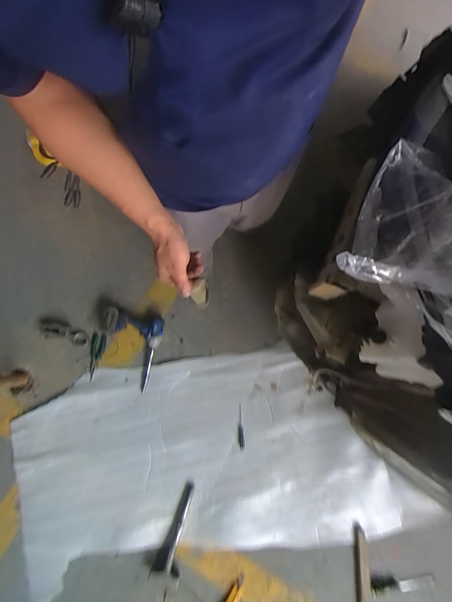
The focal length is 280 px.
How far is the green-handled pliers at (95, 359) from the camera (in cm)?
121.6
